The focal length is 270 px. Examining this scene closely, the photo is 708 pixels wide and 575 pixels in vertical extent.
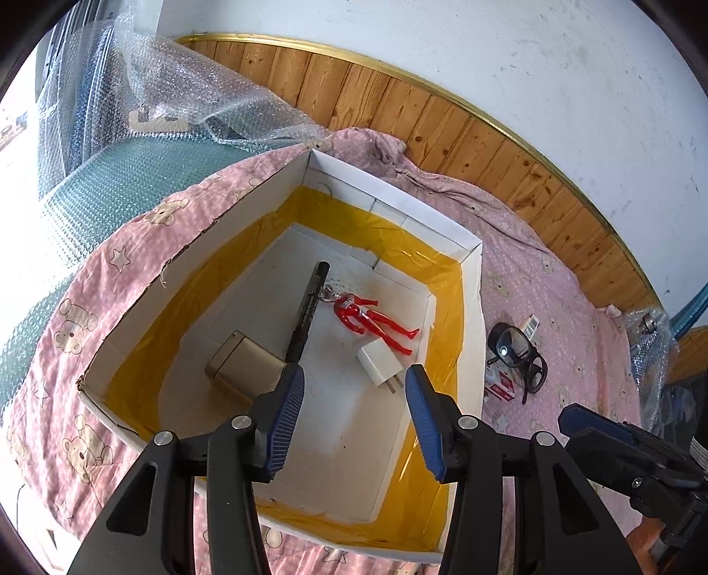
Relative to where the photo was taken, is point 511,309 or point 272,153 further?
point 511,309

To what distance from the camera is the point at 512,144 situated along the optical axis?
1.468 ft

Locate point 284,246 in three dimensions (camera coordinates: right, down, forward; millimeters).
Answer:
(-86, -66, 325)

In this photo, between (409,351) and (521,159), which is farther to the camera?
(521,159)

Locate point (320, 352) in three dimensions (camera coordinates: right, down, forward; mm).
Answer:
(-34, 54, 273)

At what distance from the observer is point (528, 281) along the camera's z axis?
0.515 m

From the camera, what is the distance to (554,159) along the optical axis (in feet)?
1.416

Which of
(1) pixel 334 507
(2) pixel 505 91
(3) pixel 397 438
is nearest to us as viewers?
(1) pixel 334 507

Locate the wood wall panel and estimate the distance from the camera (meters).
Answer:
[443,115], 0.454 meters

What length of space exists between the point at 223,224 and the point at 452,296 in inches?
9.65

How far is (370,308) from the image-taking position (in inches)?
12.84

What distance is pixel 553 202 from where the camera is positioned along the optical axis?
19.75 inches

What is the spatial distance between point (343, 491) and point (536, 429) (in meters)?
0.307

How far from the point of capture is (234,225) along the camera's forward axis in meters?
0.197

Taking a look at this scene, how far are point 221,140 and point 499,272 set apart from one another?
2.077 ft

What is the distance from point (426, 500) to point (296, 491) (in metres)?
0.113

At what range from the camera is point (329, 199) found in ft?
1.002

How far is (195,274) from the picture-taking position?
0.565 feet
